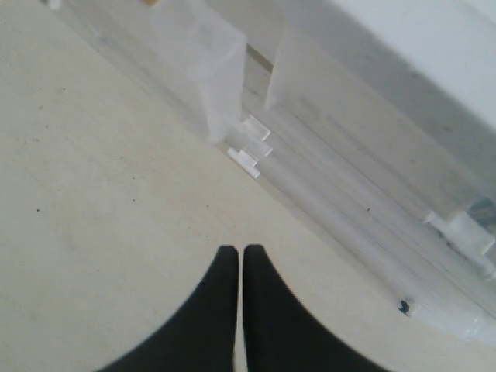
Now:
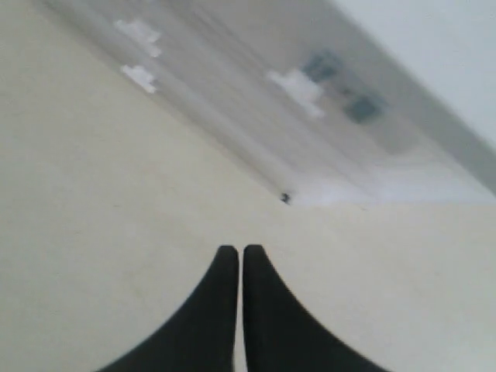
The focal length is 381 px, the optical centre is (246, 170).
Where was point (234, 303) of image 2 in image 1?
on the gripper
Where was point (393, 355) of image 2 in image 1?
out of view
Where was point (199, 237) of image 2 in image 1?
hidden
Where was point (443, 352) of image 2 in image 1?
out of view
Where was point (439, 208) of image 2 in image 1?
out of view
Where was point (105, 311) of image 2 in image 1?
out of view
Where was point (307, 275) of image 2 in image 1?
out of view
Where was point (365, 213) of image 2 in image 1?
out of view
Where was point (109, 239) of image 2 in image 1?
hidden
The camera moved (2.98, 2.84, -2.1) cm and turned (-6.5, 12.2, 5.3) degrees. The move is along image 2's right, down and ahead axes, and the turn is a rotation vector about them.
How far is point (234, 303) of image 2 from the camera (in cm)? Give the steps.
Same point in image 1: it moves with the camera, so can't triangulate
Estimated depth: about 8.5 cm
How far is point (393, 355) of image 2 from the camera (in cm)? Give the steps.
Same point in image 1: out of view, so can't triangulate
Estimated depth: about 35.9 cm
